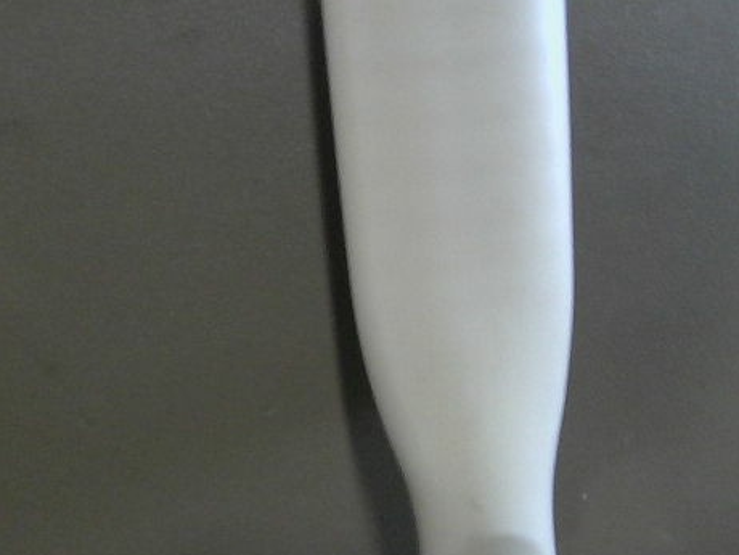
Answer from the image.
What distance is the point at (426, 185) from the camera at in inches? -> It's about 6.0 inches away.
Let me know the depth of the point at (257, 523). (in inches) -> The camera is 7.6 inches from the point at (257, 523).
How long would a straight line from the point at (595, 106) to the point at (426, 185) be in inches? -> About 2.3 inches, straight-line.
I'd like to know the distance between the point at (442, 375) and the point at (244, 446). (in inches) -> About 2.4 inches, straight-line.
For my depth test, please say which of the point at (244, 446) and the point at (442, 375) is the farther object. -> The point at (244, 446) sits farther back.
